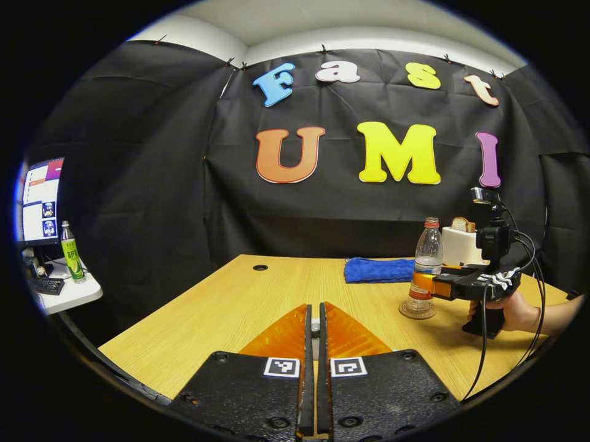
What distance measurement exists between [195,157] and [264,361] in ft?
3.206

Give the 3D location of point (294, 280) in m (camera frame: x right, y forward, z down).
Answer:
(-0.006, 0.560, 0.199)

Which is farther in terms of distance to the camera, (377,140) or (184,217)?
(184,217)

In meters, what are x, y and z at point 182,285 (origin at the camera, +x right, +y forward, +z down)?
(-0.527, 0.752, 0.324)

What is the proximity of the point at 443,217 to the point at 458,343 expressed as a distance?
1.990 feet

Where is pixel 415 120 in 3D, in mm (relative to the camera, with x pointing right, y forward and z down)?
(503, 631, -508)

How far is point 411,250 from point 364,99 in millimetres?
798

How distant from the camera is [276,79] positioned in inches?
32.36

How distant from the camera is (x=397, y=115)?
0.654m

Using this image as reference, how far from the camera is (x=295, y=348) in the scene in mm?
84

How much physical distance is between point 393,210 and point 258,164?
61.1 centimetres

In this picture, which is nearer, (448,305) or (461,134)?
(448,305)

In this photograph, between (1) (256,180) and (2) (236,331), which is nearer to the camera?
(2) (236,331)

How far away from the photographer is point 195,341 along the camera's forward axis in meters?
0.251

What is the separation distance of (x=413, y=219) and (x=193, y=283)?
1.015m

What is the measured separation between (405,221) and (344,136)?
1.541 ft

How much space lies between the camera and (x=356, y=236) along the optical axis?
2.410ft

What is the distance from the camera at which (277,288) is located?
1.657ft

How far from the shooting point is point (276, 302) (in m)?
0.428

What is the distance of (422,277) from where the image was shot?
303 mm

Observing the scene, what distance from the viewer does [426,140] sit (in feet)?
2.042
